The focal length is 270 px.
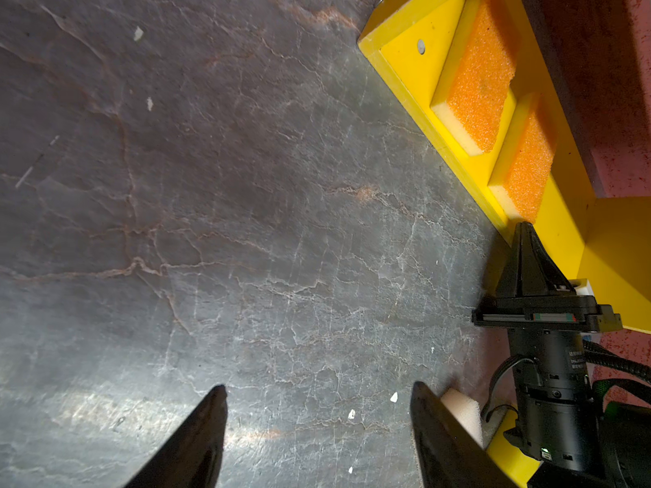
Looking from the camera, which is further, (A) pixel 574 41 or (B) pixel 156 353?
(A) pixel 574 41

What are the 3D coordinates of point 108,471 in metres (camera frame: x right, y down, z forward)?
(-0.105, 0.103, 0.131)

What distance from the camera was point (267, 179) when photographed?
16.6 cm

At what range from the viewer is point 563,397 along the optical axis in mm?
241

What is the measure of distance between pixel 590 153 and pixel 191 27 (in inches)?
25.28

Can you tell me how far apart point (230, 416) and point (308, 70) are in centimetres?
20.6

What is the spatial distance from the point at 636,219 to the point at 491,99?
0.383 m

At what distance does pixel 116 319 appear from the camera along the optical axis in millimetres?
129

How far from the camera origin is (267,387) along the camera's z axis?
0.575 ft

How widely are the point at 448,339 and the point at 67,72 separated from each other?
13.15 inches

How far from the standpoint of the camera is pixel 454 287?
0.285 metres

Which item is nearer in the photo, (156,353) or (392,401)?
(156,353)

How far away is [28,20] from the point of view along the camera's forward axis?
106 millimetres

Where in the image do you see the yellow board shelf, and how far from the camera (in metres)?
[402, 63], 0.206 metres

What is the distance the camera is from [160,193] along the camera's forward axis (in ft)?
0.445

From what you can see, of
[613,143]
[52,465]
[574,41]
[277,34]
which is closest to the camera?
[52,465]

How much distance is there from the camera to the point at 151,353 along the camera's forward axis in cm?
13.8

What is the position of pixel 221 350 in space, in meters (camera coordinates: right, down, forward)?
(-0.060, 0.057, 0.157)
